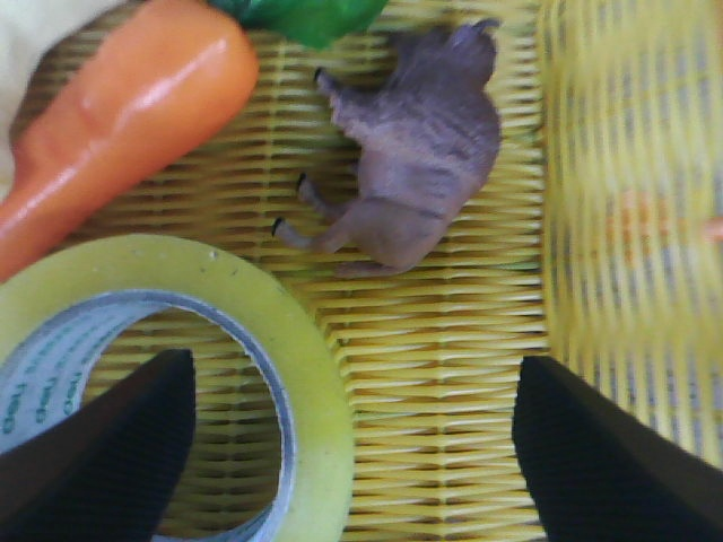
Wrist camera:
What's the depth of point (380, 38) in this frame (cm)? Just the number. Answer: 20.2
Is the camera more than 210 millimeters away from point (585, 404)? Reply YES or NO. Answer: NO
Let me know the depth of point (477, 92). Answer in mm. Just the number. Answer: 176
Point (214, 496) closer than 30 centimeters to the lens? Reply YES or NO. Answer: YES
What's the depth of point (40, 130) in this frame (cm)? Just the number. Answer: 17.0
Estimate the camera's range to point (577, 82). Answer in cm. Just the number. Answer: 18.7
